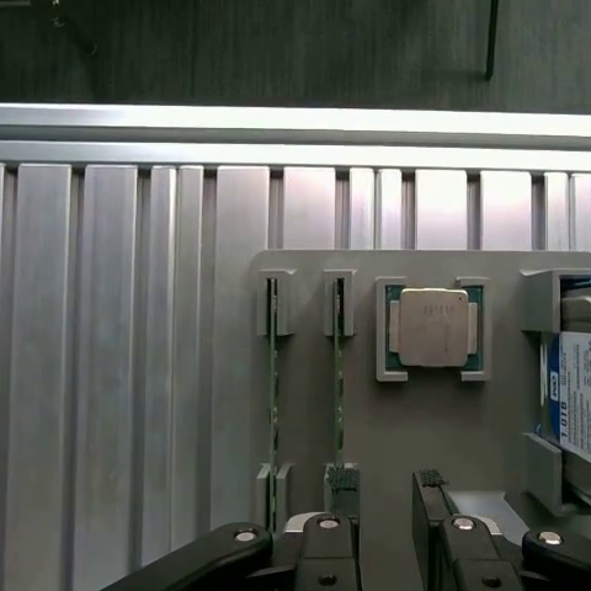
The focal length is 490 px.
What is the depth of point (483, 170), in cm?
29.7
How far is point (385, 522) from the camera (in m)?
0.278
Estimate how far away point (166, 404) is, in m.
0.286
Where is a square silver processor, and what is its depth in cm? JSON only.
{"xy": [432, 314], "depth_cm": 26.9}
